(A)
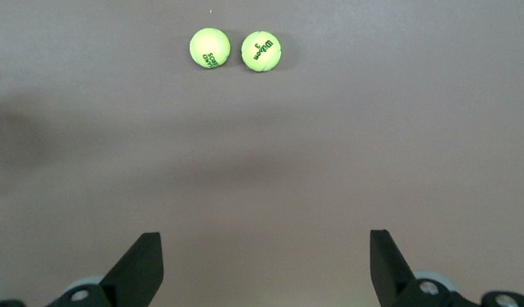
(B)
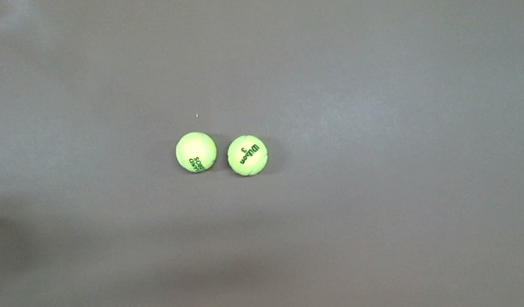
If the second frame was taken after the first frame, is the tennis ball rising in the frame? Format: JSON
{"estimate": "no"}
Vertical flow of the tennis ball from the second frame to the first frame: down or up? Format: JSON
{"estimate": "up"}
